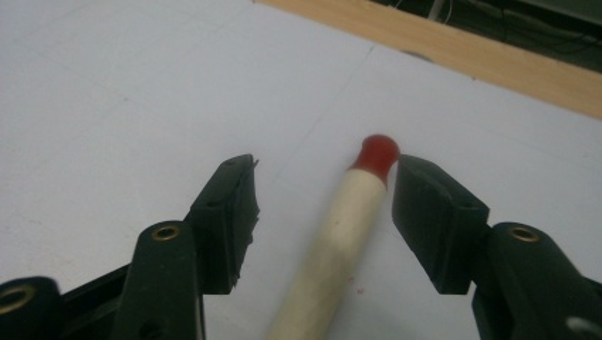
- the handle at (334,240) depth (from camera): 13.7 cm
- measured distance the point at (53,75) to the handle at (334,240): 22.9 cm
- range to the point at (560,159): 19.2 cm
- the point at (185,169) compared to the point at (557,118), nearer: the point at (185,169)
